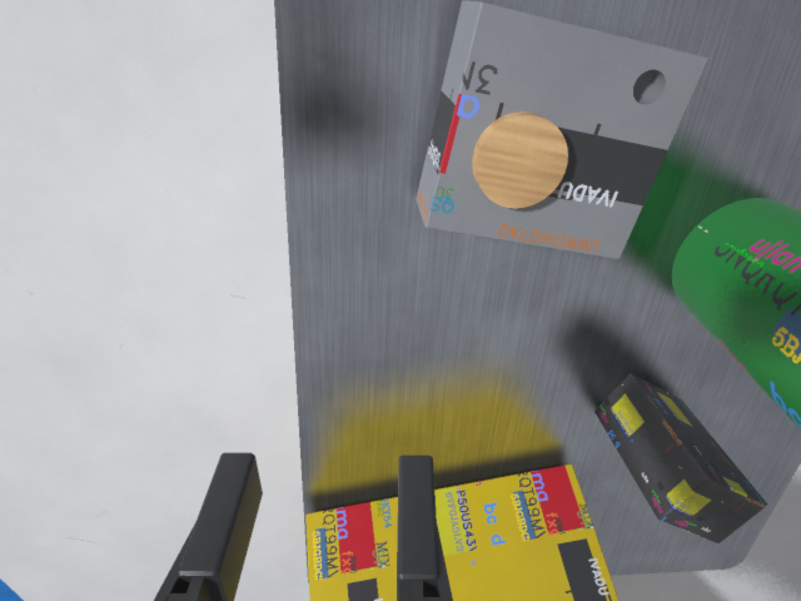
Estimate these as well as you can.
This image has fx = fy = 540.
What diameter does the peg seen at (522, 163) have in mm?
32
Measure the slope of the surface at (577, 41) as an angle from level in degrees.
0
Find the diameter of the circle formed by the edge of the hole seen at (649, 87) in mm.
11
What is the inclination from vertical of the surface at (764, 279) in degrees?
3
